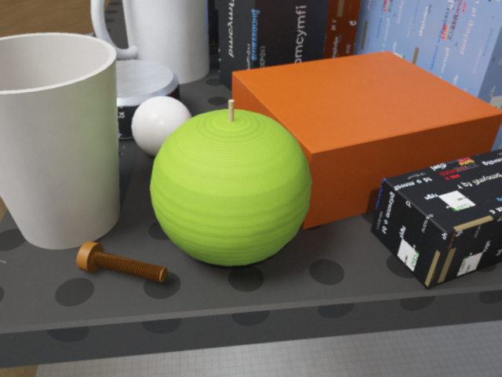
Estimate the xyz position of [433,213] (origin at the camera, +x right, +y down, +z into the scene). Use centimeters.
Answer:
(8.9, 1.2, 22.1)

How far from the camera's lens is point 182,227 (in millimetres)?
207

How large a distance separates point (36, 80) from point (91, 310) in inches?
5.19

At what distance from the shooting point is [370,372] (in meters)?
1.183

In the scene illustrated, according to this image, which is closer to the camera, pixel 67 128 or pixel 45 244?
pixel 67 128

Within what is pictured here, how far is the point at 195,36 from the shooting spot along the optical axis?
0.422 m

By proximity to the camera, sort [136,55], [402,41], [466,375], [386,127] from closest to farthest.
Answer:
[386,127] → [402,41] → [136,55] → [466,375]

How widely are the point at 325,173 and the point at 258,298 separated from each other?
0.252ft

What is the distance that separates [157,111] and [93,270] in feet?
0.381

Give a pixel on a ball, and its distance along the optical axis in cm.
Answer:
(158, 122), 30.0 cm

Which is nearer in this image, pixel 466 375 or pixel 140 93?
pixel 140 93

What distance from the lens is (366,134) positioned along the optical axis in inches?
9.95

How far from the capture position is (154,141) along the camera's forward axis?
0.304m

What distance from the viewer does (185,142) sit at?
20.8 centimetres

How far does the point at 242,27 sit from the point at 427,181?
20.5cm

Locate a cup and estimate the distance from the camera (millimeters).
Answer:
(59, 137), 205 millimeters

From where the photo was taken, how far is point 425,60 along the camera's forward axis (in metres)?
0.347

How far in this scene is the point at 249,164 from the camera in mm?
198

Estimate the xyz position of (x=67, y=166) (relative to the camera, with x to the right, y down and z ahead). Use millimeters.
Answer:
(-87, -11, 217)
